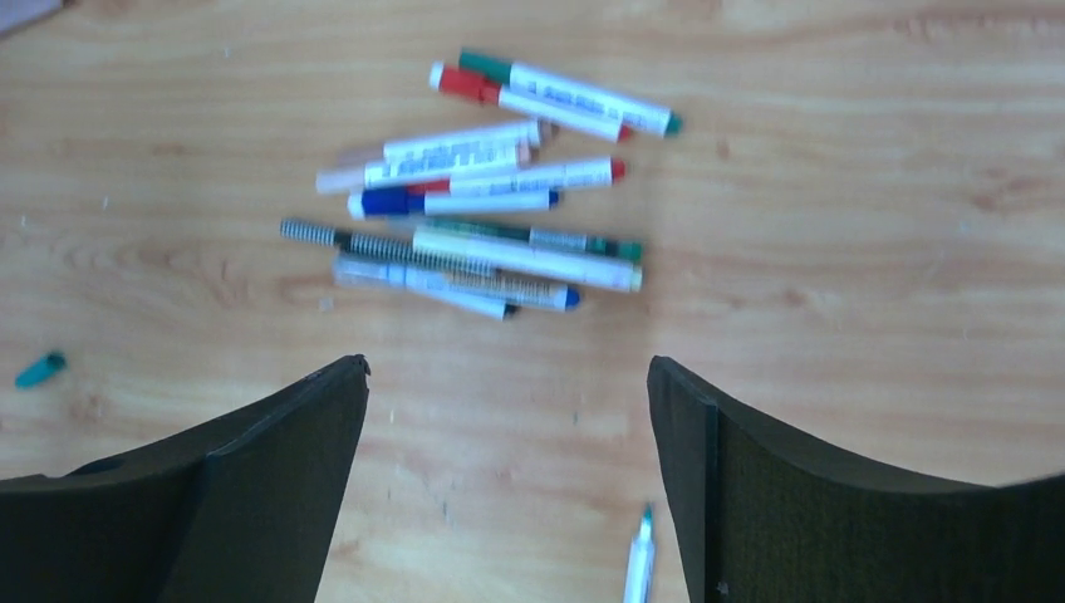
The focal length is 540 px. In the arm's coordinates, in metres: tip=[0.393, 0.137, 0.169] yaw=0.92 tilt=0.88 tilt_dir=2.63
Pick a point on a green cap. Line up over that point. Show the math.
Green cap: pixel (494, 68)
Where the gripper would land: (564, 335)
Offset right in the picture ~ -0.036 m
Offset up in the picture ~ 0.143 m
Picture right, in the arm's axes = (cos(yaw), sin(yaw)) = (cos(0.92), sin(0.92)) = (0.606, 0.796)
Picture up, in the arm's axes = (-sin(yaw), cos(yaw)) = (-0.796, 0.606)
Move = offset right * picture right + offset up * picture up = -0.036 * (0.606, 0.796) + 0.143 * (-0.796, 0.606) = (-0.136, 0.058) m
New position = tip + move = (0.393, 0.137) + (-0.136, 0.058) = (0.257, 0.195) m
Length of the move = sqrt((-0.136)**2 + 0.058**2) = 0.148 m
Lined up to begin with (within 0.02 m)? 0.148 >= 0.02, so no
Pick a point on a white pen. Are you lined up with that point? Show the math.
White pen: pixel (641, 552)
Where the gripper would land: (564, 335)
Offset right in the picture ~ 0.041 m
Offset up in the picture ~ -0.115 m
Picture right, in the arm's axes = (cos(yaw), sin(yaw)) = (cos(0.92), sin(0.92)) = (0.606, 0.796)
Picture up, in the arm's axes = (-sin(yaw), cos(yaw)) = (-0.796, 0.606)
Move = offset right * picture right + offset up * picture up = 0.041 * (0.606, 0.796) + (-0.115) * (-0.796, 0.606) = (0.116, -0.037) m
New position = tip + move = (0.393, 0.137) + (0.116, -0.037) = (0.509, 0.100) m
Length of the move = sqrt(0.116**2 + (-0.037)**2) = 0.122 m
Lined up (within 0.02 m)? 0.122 >= 0.02, so no
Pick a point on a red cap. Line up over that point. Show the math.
Red cap: pixel (616, 162)
Where the gripper would land: (564, 335)
Offset right in the picture ~ 0.028 m
Offset up in the picture ~ 0.090 m
Picture right, in the arm's axes = (cos(yaw), sin(yaw)) = (cos(0.92), sin(0.92)) = (0.606, 0.796)
Picture up, in the arm's axes = (-sin(yaw), cos(yaw)) = (-0.796, 0.606)
Move = offset right * picture right + offset up * picture up = 0.028 * (0.606, 0.796) + 0.090 * (-0.796, 0.606) = (-0.055, 0.077) m
New position = tip + move = (0.393, 0.137) + (-0.055, 0.077) = (0.338, 0.214) m
Length of the move = sqrt((-0.055)**2 + 0.077**2) = 0.095 m
Lined up to begin with (within 0.02 m)? 0.095 >= 0.02, so no
